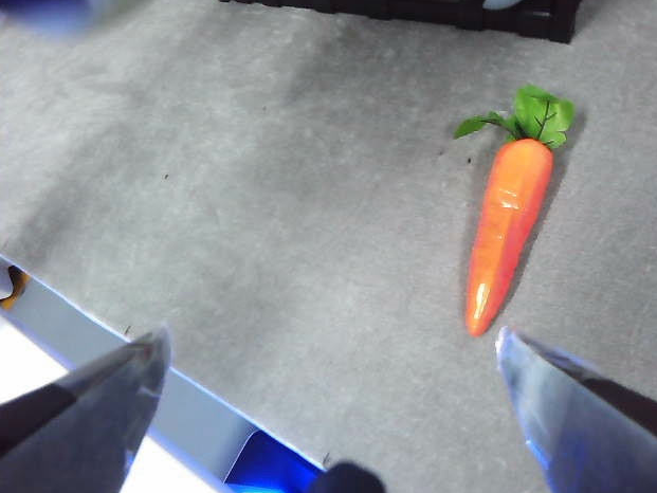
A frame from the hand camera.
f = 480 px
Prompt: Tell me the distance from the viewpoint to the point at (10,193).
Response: 57.8 cm

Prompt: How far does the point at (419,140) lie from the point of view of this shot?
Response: 40.4 cm

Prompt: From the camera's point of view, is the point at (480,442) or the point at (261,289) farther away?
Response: The point at (261,289)

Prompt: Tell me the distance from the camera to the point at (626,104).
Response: 35.1 cm

